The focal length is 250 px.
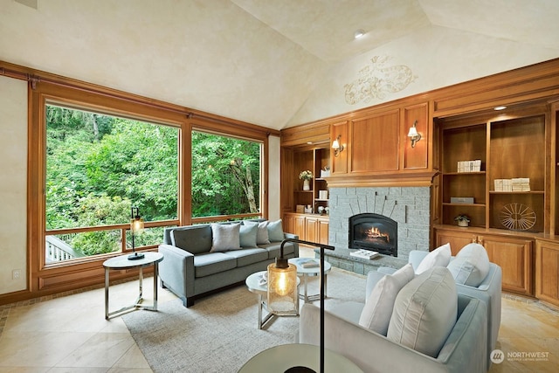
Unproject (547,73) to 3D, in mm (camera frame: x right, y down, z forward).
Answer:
(3166, -1332, 2975)

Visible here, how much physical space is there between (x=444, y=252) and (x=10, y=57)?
5.11m

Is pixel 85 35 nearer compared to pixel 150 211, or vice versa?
pixel 85 35

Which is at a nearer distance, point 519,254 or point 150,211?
point 519,254

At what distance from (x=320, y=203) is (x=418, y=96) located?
10.4 ft

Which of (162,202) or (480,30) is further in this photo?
(162,202)

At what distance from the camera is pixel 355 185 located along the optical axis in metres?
4.75

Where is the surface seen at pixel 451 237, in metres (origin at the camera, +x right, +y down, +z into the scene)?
(2.55, 0.75, 3.74)

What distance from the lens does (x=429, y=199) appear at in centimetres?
383

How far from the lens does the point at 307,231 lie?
5926mm

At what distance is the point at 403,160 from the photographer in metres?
4.09

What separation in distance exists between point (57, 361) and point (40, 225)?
2.02 meters

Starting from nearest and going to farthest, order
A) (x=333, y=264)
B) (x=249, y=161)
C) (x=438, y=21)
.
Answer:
1. (x=438, y=21)
2. (x=333, y=264)
3. (x=249, y=161)

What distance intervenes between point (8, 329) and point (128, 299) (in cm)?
103

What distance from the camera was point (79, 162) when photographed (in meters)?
4.25

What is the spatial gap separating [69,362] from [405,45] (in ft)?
17.9

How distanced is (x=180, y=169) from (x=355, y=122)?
133 inches

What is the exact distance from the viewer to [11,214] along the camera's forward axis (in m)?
3.07

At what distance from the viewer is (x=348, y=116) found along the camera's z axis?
16.0 feet

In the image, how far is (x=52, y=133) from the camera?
3912 millimetres

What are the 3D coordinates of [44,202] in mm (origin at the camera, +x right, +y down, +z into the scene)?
(-3083, 206, 3295)

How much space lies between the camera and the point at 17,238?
3.11 meters

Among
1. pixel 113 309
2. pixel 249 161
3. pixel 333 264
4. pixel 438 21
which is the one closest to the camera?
pixel 113 309
